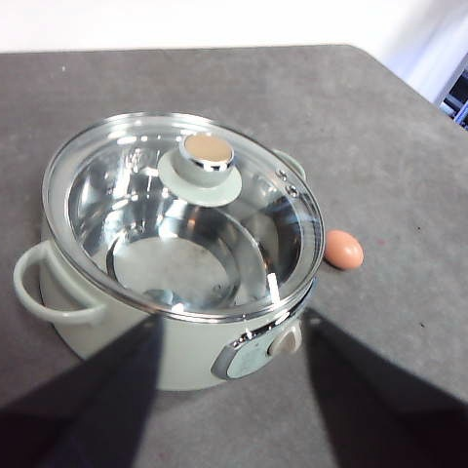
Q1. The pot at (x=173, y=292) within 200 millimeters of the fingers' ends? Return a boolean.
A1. false

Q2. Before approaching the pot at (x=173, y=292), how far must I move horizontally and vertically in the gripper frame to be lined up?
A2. 60 millimeters left and 137 millimeters down

